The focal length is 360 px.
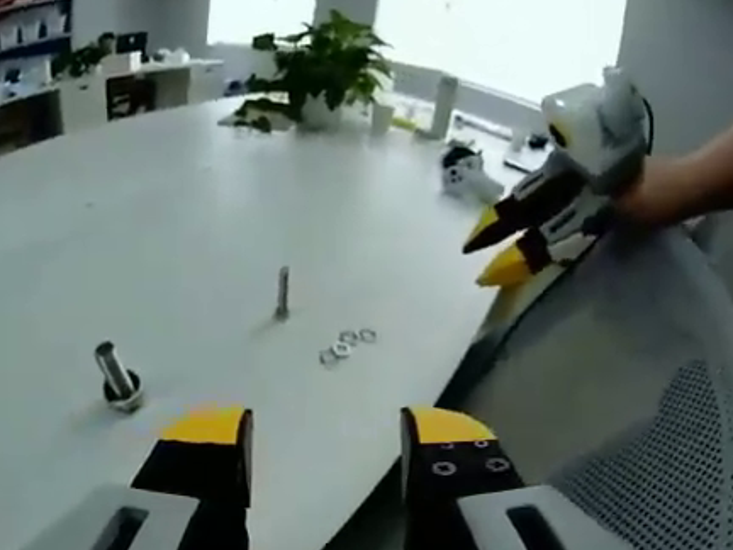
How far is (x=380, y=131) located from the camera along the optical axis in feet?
3.432

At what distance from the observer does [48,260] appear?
0.344 m

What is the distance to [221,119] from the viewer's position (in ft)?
3.133

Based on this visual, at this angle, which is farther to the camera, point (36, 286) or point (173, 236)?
point (173, 236)

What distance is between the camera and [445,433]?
90 mm

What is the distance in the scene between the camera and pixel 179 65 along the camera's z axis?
8.266 ft

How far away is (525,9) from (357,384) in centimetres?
244.6

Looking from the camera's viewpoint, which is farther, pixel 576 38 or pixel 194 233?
pixel 576 38

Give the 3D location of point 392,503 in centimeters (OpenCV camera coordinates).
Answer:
(2.5, 17.7, 23.8)

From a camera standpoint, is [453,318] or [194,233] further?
[194,233]

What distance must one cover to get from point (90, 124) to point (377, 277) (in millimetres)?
2906

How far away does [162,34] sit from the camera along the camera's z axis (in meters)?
3.498

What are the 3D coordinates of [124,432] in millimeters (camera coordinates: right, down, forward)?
(-190, 133, 223)

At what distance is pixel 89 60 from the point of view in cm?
198.2

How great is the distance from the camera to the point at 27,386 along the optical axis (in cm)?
21.1

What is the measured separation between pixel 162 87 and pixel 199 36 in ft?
3.815

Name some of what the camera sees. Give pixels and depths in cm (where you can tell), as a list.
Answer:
- grey mesh chair (638, 464)
- potted plant (323, 65): 81.1 cm
- thin threaded stud (282, 291): 35.0 cm
- white table (129, 228): 43.9 cm

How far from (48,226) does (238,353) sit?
0.413 m
